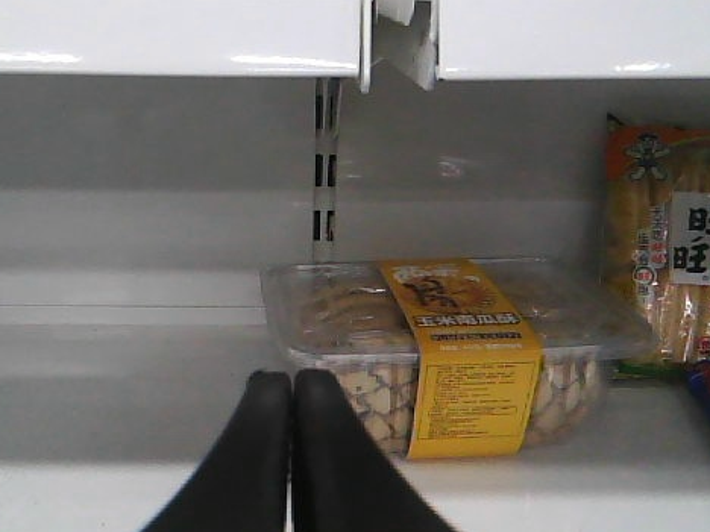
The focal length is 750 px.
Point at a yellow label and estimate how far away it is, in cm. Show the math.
Location: (443, 355)
Opposite edges: (419, 362), (540, 344)
Span in pixels = sqrt((540 - 419)^2 + (362 - 344)^2) = 122 px
Actual span: about 7.4 cm
Distance = focal length * actual span / span in pixels = 750 * 7.4 / 122 = 45.5 cm
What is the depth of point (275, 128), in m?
0.616
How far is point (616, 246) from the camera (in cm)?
59.0
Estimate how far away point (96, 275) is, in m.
0.660
